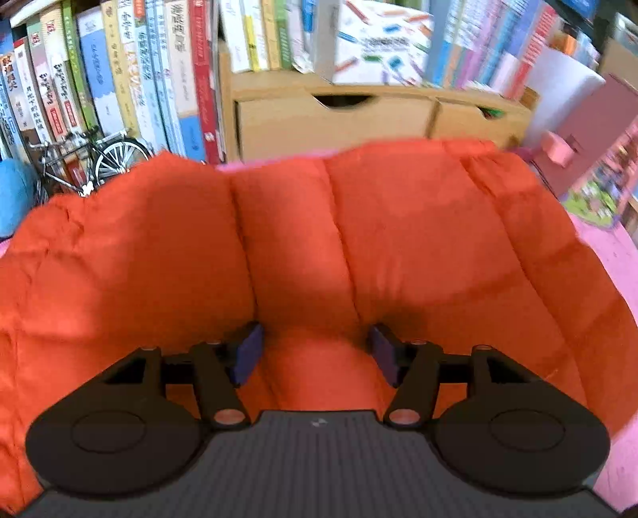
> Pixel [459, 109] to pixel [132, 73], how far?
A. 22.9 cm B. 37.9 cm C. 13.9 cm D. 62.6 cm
B.
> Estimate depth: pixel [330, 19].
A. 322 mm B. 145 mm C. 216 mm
C.
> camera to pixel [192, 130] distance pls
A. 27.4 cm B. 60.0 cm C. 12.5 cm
A.
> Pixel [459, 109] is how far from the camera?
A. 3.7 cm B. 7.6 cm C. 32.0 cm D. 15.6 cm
C.
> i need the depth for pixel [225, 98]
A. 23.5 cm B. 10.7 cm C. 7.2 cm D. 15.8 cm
A.
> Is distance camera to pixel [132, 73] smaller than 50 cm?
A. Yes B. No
A.
